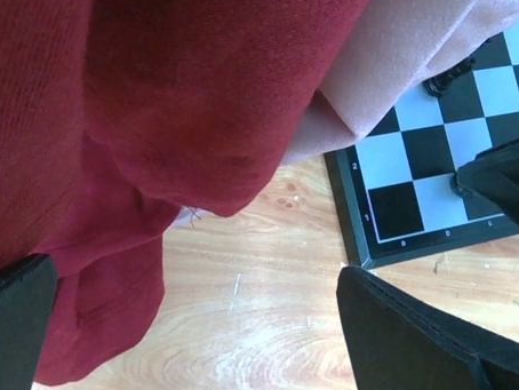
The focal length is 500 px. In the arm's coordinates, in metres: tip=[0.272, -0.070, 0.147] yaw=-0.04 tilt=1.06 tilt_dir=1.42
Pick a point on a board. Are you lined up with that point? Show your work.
Board: at (407, 220)
Going straight down, the gripper lands at: (152, 283)
Error right in the image ≈ 0.155 m
Error up in the image ≈ 0.041 m
Image right, in the arm's axes = (cos(yaw), sin(yaw)) = (cos(-0.04), sin(-0.04)) = (0.999, -0.040)
Image up, in the arm's axes = (-sin(yaw), cos(yaw)) = (0.040, 0.999)
Move = error right * image right + error up * image up = 0.155 * (0.999, -0.040) + 0.041 * (0.040, 0.999) = (0.156, 0.035) m
Goal = tip + move = (0.272, -0.070) + (0.156, 0.035) = (0.428, -0.035) m
Distance to move = sqrt(0.156^2 + 0.035^2) = 0.160 m
Lined up (within 0.02 m)? 0.160 >= 0.02, so no
